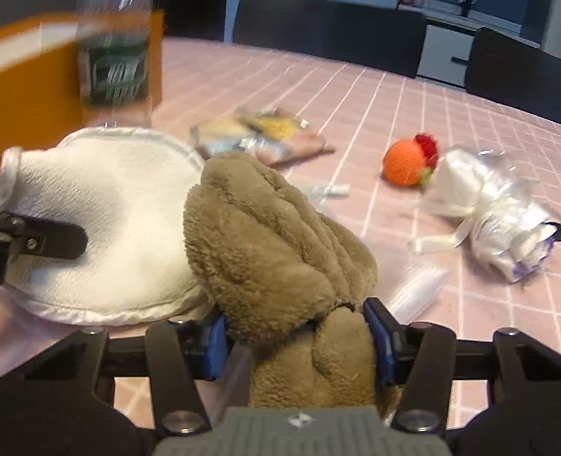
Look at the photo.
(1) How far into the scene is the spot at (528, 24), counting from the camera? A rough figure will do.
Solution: 71 in
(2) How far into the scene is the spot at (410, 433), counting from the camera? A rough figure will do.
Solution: 2 in
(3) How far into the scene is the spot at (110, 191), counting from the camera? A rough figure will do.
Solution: 8 in
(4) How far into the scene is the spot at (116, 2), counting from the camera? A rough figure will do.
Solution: 10 in
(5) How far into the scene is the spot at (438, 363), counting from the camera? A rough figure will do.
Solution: 3 in
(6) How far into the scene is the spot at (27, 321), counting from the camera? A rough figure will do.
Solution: 8 in
